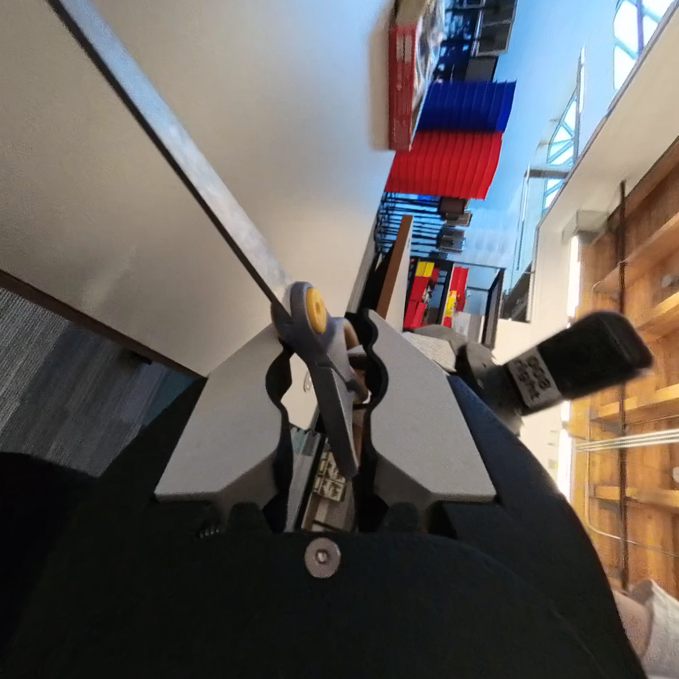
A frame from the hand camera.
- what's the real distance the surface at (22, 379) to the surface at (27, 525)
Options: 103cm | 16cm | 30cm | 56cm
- 56cm
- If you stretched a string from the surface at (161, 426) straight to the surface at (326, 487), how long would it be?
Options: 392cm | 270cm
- 392cm
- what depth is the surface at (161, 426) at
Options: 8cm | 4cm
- 8cm
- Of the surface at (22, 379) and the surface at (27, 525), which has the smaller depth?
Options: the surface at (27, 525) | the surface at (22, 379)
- the surface at (27, 525)
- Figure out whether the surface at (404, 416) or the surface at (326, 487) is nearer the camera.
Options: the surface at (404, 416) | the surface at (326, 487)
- the surface at (404, 416)
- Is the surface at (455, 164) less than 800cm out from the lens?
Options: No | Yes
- Yes
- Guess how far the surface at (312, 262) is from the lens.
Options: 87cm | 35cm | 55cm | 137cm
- 35cm
